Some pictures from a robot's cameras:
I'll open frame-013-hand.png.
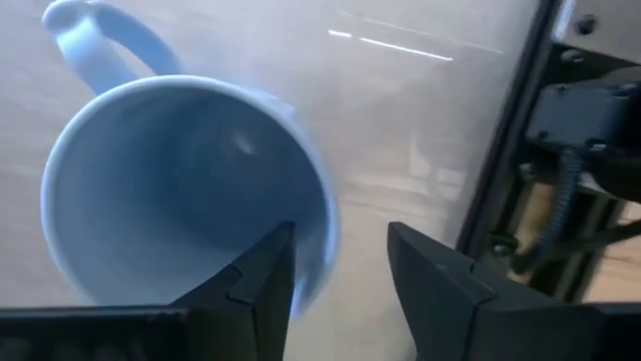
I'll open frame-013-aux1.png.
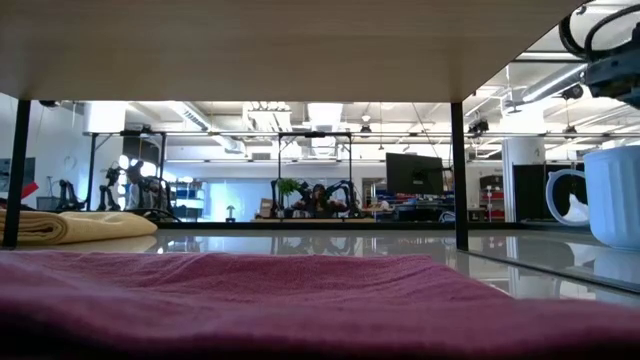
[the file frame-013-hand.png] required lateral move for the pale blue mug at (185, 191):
Left.
